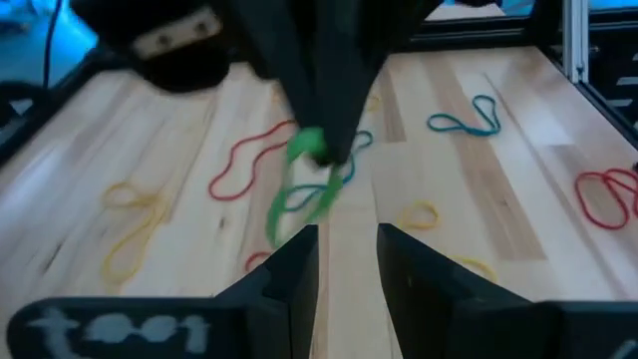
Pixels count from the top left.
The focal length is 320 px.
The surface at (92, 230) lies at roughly 12.3 inches from the camera.
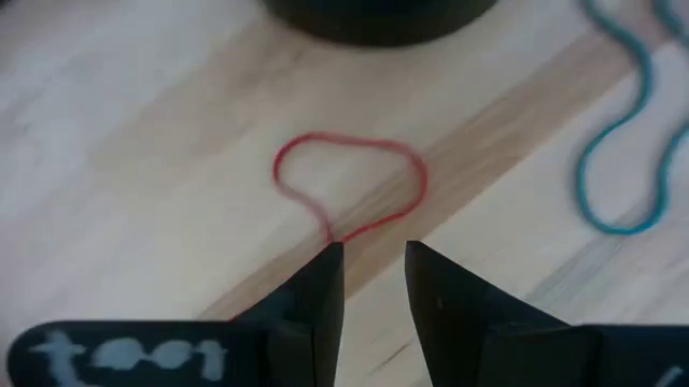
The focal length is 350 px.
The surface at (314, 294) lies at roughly 2.8 inches from the camera.
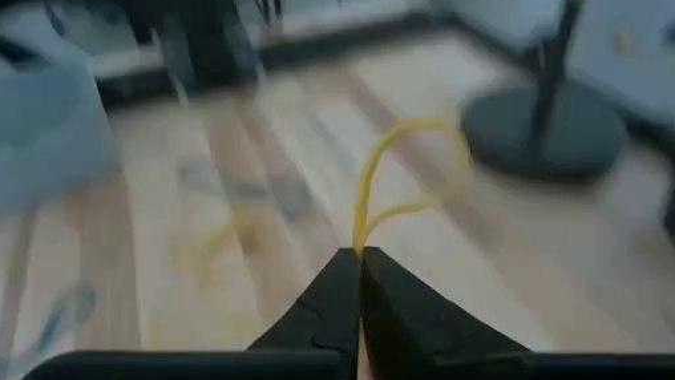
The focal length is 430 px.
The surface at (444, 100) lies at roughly 20.5 inches from the camera.
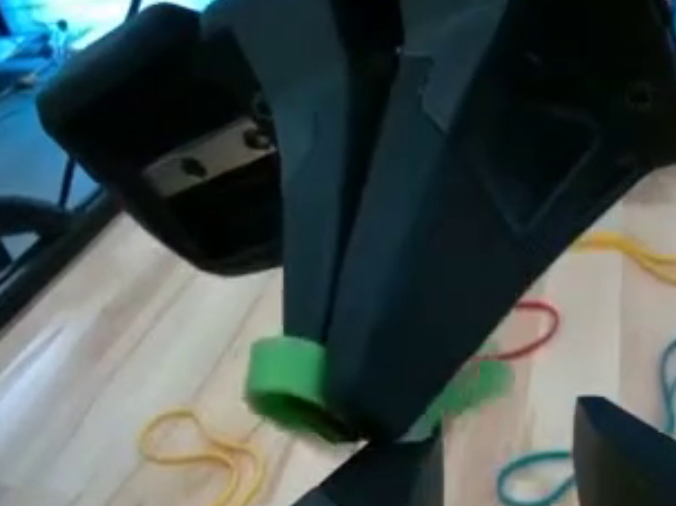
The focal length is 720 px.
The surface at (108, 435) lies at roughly 15.8 inches from the camera.
